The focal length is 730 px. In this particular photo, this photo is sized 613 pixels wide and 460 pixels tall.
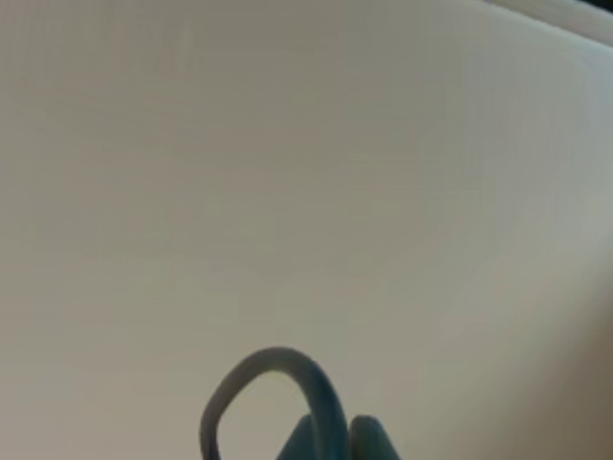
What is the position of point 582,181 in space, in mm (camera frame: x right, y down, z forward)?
(318, -56, 822)

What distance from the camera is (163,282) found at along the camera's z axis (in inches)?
26.12

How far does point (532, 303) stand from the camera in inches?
33.96

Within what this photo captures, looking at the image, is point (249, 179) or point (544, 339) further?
point (544, 339)

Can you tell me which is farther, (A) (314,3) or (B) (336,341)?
(B) (336,341)

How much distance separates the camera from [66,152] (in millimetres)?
586

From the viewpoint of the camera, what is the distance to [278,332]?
733 mm

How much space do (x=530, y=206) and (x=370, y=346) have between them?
0.236 m

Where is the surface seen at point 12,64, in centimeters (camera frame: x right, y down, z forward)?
(-21.6, -12.3, 54.5)

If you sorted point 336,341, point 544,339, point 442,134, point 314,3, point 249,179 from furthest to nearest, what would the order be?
point 544,339
point 336,341
point 442,134
point 249,179
point 314,3

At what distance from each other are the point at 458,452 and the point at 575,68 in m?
0.483

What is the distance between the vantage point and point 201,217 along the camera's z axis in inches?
25.71

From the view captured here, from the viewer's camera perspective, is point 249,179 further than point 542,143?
No

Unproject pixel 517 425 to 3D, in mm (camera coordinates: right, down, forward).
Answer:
(271, 249, 936)

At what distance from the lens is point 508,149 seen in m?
0.762

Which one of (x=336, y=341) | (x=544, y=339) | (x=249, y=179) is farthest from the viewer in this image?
(x=544, y=339)

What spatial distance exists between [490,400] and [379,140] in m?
0.391

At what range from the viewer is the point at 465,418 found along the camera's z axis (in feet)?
2.924

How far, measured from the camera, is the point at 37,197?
591mm

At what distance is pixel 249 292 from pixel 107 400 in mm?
161

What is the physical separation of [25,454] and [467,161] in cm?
50.1

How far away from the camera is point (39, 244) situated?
0.606 meters

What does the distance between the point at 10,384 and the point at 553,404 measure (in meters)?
0.658
